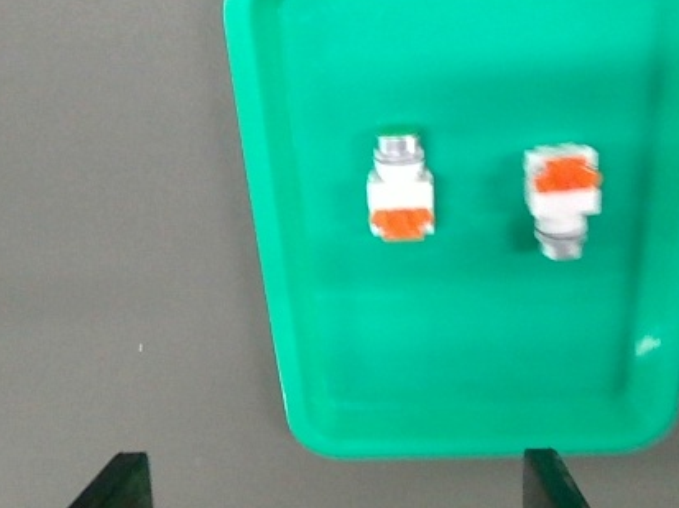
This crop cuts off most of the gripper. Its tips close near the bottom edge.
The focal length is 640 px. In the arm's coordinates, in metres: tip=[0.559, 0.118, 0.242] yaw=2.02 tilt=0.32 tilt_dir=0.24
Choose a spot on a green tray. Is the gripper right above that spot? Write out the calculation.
Green tray: at (500, 40)
Spot straight below the gripper: (386, 209)
Offset right in the picture ≈ 0.064 m
Offset up in the picture ≈ 0.090 m
Picture right, in the arm's axes = (cos(yaw), sin(yaw)) = (cos(2.02), sin(2.02)) = (-0.434, 0.901)
Picture up, in the arm's axes = (-sin(yaw), cos(yaw)) = (-0.901, -0.434)
Move = offset right · picture right + offset up · picture up = 0.064 · (-0.434, 0.901) + 0.090 · (-0.901, -0.434) = (-0.109, 0.019) m
Target = tip + move = (0.559, 0.118) + (-0.109, 0.019) = (0.450, 0.137) m
Distance to move = √((-0.109)² + 0.019²) = 0.111 m
Lined up (within 0.02 m)? 0.111 ≥ 0.02, so no
